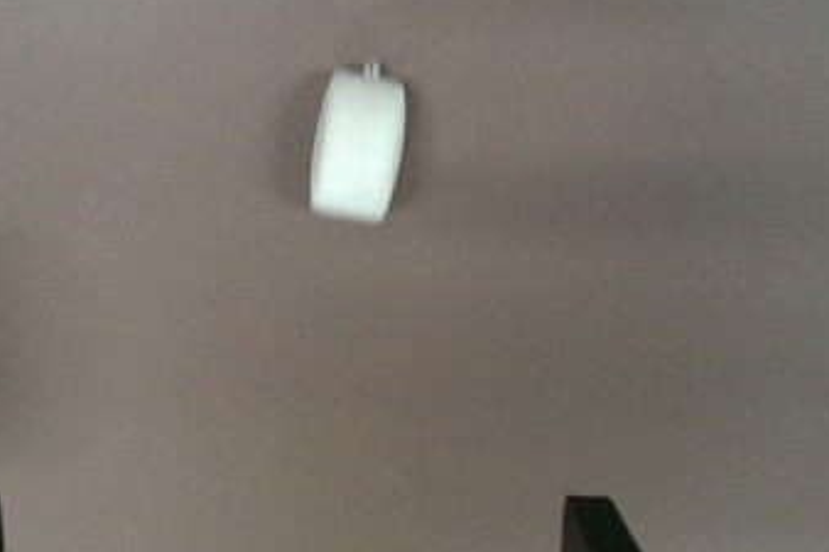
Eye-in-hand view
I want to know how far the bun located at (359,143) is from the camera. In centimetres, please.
about 41 cm
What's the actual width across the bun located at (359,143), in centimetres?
about 4 cm
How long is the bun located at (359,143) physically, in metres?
about 0.07 m
